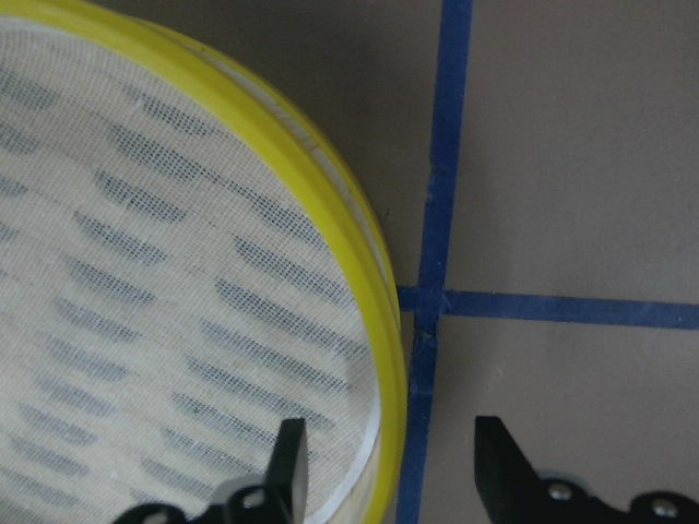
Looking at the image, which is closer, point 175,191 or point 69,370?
point 175,191

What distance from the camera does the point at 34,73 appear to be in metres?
0.150

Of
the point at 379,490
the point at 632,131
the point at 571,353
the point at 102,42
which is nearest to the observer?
the point at 102,42

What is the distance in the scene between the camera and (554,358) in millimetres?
196

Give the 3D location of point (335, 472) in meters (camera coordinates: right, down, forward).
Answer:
(-0.006, 0.076, 0.184)

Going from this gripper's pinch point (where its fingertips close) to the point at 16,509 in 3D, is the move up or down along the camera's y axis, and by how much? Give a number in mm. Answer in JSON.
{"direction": "down", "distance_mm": 41}

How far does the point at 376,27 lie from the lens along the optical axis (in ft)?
0.541

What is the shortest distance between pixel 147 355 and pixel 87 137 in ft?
0.246

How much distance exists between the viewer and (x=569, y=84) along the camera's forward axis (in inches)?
6.57

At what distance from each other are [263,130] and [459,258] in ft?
0.312

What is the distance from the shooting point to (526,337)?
194mm

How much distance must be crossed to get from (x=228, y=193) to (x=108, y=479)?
12.3 centimetres

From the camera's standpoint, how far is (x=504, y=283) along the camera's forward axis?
188mm

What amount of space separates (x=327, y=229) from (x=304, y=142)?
23mm

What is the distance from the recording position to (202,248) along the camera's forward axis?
0.540ft

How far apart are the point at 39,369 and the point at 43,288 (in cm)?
3.2

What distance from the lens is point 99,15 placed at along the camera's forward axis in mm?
116

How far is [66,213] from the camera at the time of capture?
16.4 centimetres

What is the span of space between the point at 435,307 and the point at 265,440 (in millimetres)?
79

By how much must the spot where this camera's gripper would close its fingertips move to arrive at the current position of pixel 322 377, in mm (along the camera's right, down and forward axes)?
(-22, -18, 15)

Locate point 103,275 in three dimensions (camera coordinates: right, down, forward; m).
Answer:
(-0.083, 0.005, 0.170)

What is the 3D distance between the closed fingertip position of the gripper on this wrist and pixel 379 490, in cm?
1.5

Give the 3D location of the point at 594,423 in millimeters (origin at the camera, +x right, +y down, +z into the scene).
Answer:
(97, 65, 203)

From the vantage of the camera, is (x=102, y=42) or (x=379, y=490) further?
(x=379, y=490)

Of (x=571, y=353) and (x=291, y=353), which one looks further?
(x=571, y=353)

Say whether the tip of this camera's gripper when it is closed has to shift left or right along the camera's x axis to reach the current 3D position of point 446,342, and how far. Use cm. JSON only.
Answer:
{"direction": "right", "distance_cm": 2.5}

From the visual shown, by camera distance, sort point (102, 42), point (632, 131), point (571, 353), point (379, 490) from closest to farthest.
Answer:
point (102, 42) → point (379, 490) → point (632, 131) → point (571, 353)
